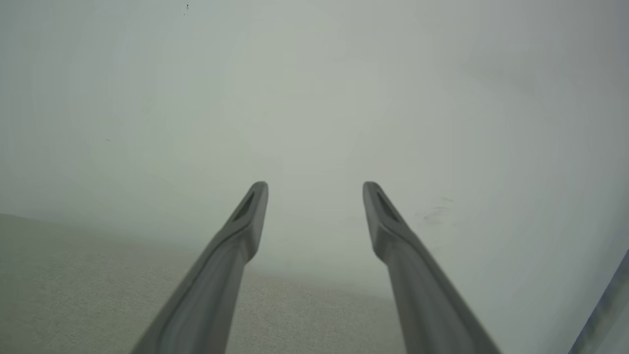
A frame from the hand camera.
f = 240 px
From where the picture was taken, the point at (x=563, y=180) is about 540 mm away.
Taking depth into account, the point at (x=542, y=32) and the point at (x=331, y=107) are 480 mm apart.
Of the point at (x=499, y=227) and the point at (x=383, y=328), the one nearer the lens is the point at (x=383, y=328).
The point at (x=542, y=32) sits 489 mm from the camera.
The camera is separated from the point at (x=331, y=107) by 549 mm.
